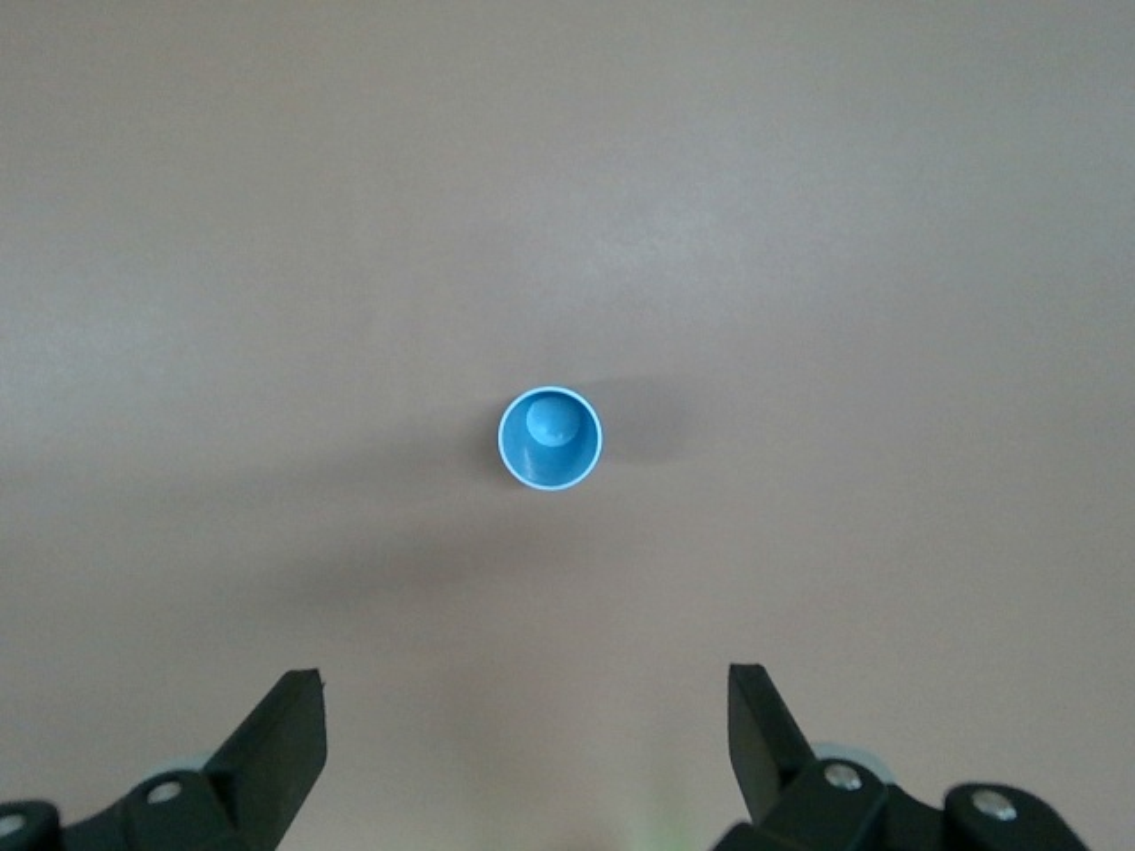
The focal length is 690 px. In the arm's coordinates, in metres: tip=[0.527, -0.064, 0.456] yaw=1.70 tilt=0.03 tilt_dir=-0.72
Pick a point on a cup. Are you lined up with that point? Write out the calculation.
Cup: pixel (550, 438)
Going straight down, the gripper lands at: (567, 426)
Error right in the image ≈ -0.016 m
Error up in the image ≈ -0.012 m
Image right, in the arm's axes = (cos(yaw), sin(yaw)) = (cos(1.70), sin(1.70)) = (-0.129, 0.992)
Image up, in the arm's axes = (-sin(yaw), cos(yaw)) = (-0.992, -0.129)
Move = error right × image right + error up × image up = -0.016 × (-0.129, 0.992) + (-0.012) × (-0.992, -0.129) = (0.014, -0.014) m
Goal = tip + move = (0.527, -0.064) + (0.014, -0.014) = (0.541, -0.078) m
Length of the move = √(0.014² + (-0.014)²) = 0.01980 m
Lined up (within 0.02 m)? 0.01980 < 0.02, so yes
